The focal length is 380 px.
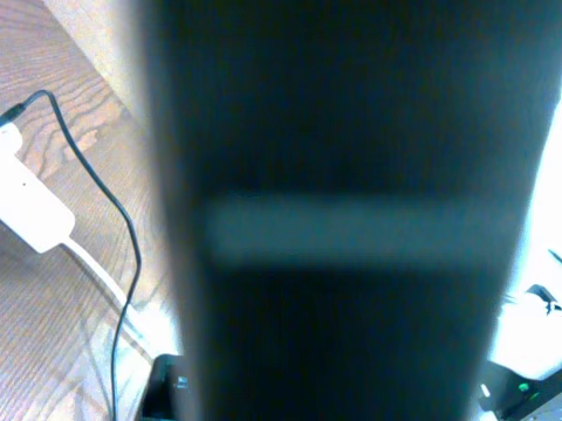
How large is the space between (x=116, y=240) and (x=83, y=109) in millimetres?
252

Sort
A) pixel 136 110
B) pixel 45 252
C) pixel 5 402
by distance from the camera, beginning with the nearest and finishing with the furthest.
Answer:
pixel 5 402 → pixel 45 252 → pixel 136 110

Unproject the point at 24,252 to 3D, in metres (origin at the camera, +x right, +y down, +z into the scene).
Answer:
(-0.279, 0.045, 0.427)

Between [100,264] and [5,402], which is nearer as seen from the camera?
[5,402]

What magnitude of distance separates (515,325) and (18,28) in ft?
2.534

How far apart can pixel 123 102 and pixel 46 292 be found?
49.4 centimetres

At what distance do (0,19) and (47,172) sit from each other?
262mm

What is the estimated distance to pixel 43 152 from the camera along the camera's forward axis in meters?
0.530

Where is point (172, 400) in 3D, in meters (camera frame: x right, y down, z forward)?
(-0.047, 0.083, 0.168)

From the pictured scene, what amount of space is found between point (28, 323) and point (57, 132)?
0.305 m

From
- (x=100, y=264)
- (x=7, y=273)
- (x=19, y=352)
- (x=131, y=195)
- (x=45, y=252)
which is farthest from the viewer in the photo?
(x=131, y=195)

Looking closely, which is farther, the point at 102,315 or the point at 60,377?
the point at 102,315

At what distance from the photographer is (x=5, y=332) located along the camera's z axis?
1.207ft

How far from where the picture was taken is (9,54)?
0.561m

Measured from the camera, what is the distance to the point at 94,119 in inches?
26.64

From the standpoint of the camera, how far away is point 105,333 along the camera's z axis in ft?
1.540

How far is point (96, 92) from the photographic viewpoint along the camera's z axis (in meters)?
0.724

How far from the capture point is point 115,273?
0.536m

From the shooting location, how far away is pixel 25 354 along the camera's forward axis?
374 mm

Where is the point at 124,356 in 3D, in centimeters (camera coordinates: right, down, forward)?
(-19.2, 17.9, 47.7)

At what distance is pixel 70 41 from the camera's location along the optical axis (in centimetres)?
73.1

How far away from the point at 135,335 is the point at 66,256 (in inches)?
5.24

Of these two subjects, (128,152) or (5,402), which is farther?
(128,152)
